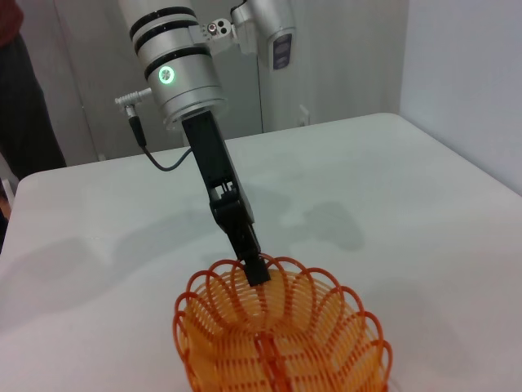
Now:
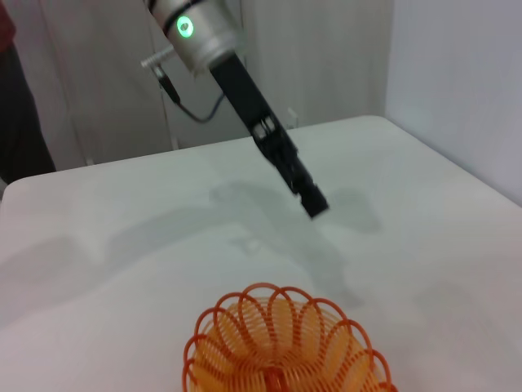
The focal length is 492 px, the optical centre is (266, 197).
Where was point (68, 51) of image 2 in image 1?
[81, 46]
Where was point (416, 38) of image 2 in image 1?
[433, 35]
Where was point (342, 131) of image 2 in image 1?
[357, 129]
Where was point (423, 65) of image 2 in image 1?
[440, 62]
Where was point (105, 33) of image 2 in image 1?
[119, 28]
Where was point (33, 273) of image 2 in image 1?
[46, 267]
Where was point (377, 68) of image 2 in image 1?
[392, 65]
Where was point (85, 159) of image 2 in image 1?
[96, 154]
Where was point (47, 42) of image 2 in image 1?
[61, 36]
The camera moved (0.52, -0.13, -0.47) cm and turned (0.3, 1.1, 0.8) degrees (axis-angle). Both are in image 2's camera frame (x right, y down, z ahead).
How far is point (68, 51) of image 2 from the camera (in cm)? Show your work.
In image 1: (81, 46)
Lens distortion: small
Corrected for the turn = (81, 46) rotated by (-0.3, -1.1, -0.8) degrees = (68, 50)
Parallax in y = 50 - 51 = -1 px, too small to triangulate
Depth ≈ 155.9 cm
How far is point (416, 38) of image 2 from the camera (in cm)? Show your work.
In image 1: (433, 35)
Lens distortion: small
Corrected for the turn = (433, 35) rotated by (-0.3, -1.1, -0.8) degrees = (420, 37)
Parallax in x = 420 - 416 = 4 px, too small to triangulate
Depth ≈ 73.1 cm
